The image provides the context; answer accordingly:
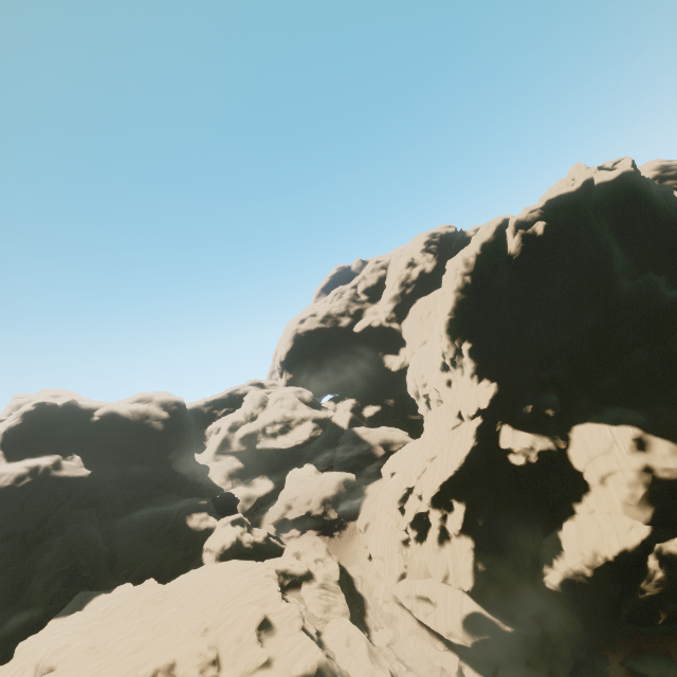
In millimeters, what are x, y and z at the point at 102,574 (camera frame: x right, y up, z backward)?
(-31408, -31408, -44969)

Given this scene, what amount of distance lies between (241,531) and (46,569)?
77.3 ft

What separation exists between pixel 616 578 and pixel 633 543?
413cm

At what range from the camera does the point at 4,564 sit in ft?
139

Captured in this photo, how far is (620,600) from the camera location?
28.3 metres

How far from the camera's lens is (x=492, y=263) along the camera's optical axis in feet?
135

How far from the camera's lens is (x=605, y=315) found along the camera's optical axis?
39625 millimetres

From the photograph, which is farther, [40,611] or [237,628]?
[40,611]

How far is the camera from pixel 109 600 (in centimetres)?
3772

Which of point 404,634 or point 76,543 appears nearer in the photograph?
point 404,634

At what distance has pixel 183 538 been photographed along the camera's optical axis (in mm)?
52312

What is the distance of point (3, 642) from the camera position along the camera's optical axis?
35.9m

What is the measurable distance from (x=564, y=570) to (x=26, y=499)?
64.2 m

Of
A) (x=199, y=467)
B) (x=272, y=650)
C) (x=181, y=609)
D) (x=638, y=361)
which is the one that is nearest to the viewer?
(x=272, y=650)

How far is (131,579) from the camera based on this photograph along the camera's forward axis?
151 feet

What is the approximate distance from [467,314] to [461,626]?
108ft

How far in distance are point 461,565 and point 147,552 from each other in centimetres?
4321

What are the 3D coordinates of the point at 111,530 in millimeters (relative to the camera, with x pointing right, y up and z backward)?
(-34458, -29157, -51406)

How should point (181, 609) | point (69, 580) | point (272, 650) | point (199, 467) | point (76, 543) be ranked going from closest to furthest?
point (272, 650)
point (181, 609)
point (69, 580)
point (76, 543)
point (199, 467)

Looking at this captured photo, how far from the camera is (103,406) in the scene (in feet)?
230

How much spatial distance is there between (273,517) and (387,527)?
28.1 meters

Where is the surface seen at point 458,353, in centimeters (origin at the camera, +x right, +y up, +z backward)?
(1578, -202, -4450)

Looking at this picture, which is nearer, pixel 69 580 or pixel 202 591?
pixel 202 591
